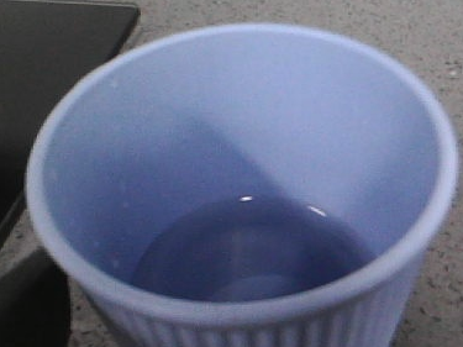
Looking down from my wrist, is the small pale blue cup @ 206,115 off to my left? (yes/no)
Yes
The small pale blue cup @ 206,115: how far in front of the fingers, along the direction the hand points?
48 mm
